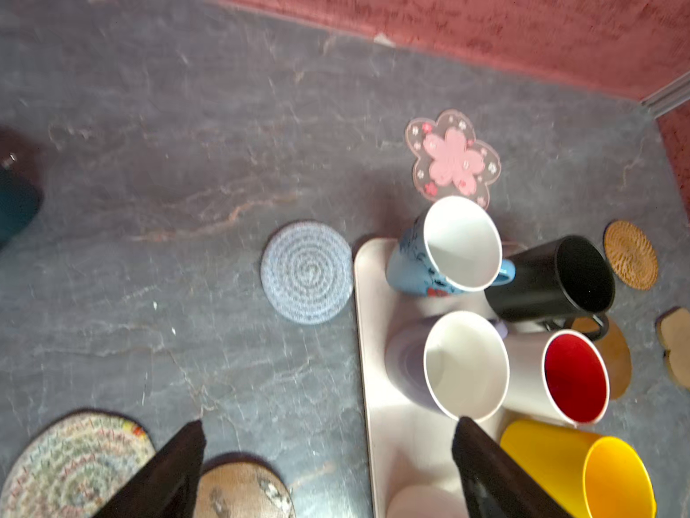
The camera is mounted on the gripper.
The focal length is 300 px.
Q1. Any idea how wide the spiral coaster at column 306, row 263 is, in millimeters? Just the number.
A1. 101

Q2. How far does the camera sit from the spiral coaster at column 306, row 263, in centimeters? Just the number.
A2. 33.3

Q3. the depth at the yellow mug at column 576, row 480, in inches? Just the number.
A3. 9.9

